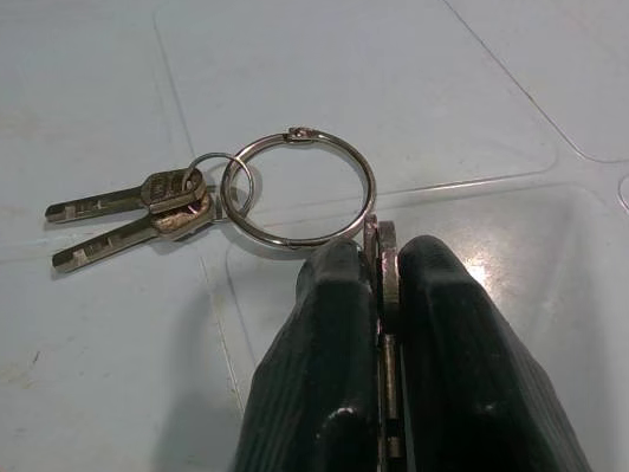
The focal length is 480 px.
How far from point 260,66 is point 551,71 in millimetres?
104

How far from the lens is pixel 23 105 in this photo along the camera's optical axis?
0.15 meters

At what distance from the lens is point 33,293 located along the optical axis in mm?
117

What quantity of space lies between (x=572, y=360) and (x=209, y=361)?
82mm

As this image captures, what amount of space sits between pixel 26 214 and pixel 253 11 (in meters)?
0.11

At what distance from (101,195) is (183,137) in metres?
0.03

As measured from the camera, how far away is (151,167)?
0.14m

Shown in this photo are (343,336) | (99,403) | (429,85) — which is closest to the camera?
(343,336)

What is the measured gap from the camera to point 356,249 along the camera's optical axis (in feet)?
0.33

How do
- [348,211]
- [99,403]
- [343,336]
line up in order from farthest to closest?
[348,211] > [99,403] > [343,336]

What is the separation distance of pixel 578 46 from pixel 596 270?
0.334ft

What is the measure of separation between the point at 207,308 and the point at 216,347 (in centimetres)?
1.0

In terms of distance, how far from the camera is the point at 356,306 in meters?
0.07

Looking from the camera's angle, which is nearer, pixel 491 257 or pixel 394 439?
pixel 394 439

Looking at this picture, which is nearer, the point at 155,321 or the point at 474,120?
the point at 155,321

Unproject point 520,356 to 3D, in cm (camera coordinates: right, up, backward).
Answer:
(2.9, -1.7, -6.5)

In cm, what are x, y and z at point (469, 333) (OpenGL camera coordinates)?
(2.2, -1.4, -6.7)

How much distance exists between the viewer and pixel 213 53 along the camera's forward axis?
16.8cm

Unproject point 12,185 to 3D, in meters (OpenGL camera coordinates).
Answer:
(-0.082, 0.014, -0.135)

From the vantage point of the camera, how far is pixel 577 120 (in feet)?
0.51

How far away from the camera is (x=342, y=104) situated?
155 mm

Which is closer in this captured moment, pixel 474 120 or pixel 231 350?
pixel 231 350

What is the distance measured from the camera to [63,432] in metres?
0.10
